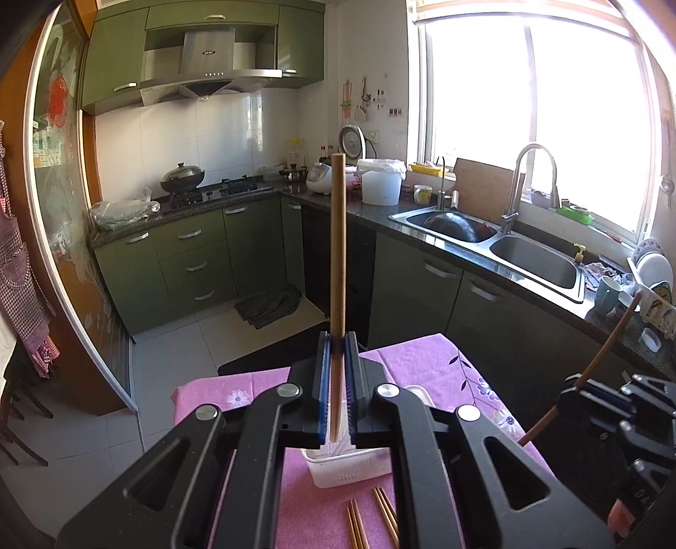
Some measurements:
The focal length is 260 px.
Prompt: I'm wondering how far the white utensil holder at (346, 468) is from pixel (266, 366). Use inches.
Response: About 49.1 inches apart.

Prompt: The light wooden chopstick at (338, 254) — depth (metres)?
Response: The depth is 0.110 metres.

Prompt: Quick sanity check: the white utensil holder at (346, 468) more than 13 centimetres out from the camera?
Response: Yes.

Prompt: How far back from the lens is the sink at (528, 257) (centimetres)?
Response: Maybe 87.1 centimetres.

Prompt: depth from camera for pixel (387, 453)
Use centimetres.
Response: The camera is 22.3 centimetres from pixel (387, 453).

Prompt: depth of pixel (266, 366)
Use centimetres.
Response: Around 136.8 centimetres.

